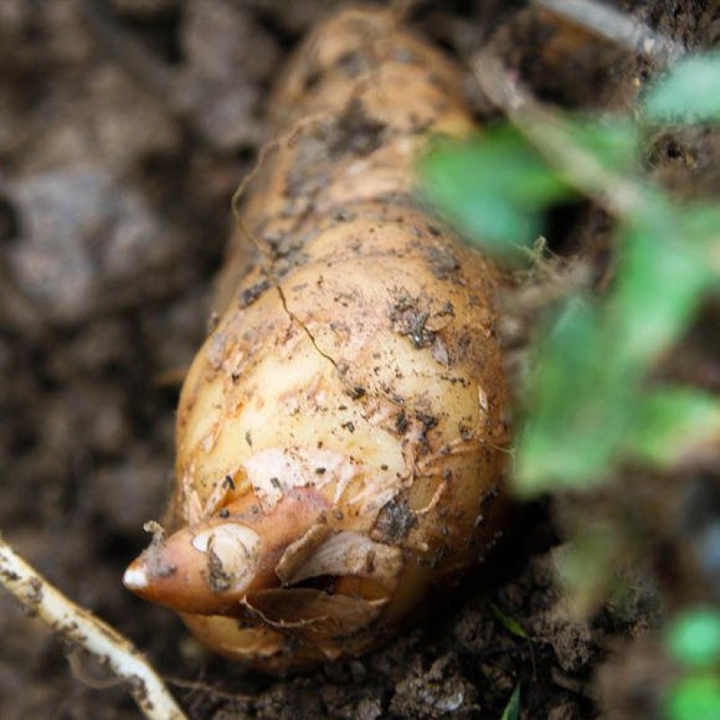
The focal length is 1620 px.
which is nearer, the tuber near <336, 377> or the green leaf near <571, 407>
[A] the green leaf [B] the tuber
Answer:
A
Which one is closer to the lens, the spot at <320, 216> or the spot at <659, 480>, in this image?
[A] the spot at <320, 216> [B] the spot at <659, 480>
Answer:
B
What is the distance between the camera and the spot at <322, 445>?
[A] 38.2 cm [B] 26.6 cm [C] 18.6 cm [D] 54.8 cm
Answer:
B
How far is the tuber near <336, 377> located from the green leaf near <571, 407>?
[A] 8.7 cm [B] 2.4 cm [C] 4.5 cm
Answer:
A
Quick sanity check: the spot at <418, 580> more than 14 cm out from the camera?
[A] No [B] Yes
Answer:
B
